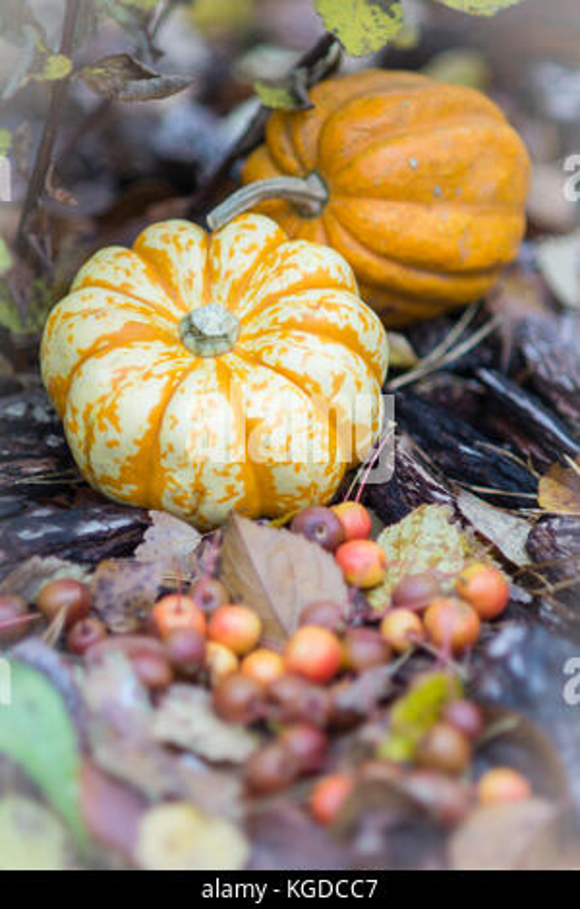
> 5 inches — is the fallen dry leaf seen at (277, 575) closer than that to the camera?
no
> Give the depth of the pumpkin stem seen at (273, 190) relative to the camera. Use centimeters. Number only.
38.5
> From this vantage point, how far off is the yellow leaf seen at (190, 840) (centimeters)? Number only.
26.9
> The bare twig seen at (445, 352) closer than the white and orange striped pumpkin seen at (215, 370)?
no
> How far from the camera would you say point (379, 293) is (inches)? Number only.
16.0
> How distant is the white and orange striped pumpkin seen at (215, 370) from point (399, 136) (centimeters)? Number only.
10.1
